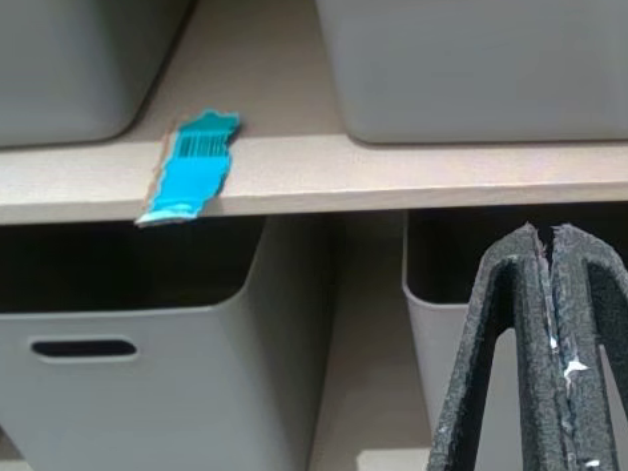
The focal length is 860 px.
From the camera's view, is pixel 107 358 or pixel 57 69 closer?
pixel 57 69

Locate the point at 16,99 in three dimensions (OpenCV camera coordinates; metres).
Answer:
(-0.188, -0.087, 0.606)

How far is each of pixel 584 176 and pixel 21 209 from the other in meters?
0.36

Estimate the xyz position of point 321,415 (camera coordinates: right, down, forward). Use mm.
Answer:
(9, 191, 920)

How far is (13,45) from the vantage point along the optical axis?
1.900ft

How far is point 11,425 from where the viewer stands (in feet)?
2.51

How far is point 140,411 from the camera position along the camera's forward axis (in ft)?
2.42

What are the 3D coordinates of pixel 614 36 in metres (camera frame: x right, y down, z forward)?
(0.175, -0.118, 0.490)

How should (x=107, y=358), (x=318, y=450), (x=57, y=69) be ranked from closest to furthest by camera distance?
1. (x=57, y=69)
2. (x=107, y=358)
3. (x=318, y=450)

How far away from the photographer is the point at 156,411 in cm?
73.4

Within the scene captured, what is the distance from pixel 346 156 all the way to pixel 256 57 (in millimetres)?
158

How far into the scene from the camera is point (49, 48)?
0.58m

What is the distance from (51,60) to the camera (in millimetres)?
584

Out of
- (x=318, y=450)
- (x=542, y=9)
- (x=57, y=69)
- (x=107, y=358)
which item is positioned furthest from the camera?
(x=318, y=450)

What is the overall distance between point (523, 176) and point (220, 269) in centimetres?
45.0

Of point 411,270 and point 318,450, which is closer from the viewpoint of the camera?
point 411,270

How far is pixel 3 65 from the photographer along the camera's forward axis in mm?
589

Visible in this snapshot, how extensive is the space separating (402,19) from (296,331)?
37.7 centimetres

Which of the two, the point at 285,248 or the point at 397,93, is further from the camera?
the point at 285,248

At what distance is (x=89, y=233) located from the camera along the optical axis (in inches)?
35.77

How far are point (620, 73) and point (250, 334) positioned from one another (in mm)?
338

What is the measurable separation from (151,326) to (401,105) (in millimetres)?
255

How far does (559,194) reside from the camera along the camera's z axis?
20.92 inches
